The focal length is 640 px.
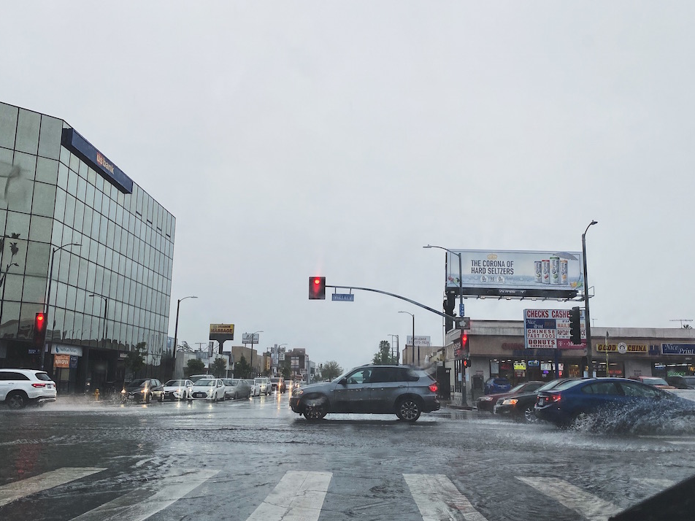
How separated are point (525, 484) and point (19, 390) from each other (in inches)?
876

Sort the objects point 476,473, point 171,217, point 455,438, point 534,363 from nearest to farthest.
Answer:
point 476,473
point 455,438
point 534,363
point 171,217

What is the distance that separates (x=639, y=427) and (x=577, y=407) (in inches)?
58.3

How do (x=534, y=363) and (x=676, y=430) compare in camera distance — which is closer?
(x=676, y=430)

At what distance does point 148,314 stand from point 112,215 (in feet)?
41.6

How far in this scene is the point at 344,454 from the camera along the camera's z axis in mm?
10275

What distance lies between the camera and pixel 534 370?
49.6 m

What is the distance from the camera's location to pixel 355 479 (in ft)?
25.7

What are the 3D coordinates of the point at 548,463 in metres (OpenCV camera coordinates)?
(3.01, 3.04, 9.42)

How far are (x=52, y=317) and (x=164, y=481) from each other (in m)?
37.3

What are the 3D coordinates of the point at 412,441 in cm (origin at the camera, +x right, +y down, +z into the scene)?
(128, 354, 1234)

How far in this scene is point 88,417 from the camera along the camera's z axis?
1779 centimetres

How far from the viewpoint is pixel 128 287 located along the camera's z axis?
2113 inches

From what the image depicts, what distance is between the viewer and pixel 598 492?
710cm

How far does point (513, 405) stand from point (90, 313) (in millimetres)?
35347

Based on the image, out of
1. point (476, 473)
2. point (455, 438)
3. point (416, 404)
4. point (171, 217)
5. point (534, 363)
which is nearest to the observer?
point (476, 473)

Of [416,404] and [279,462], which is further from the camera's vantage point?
[416,404]

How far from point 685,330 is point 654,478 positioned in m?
46.6

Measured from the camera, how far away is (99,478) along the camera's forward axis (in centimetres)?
769

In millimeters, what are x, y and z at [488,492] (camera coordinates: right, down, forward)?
(1581, 2593, 7045)

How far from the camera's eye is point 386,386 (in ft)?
59.4

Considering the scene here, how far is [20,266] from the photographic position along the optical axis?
39.4 m

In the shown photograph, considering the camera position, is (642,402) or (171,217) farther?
(171,217)
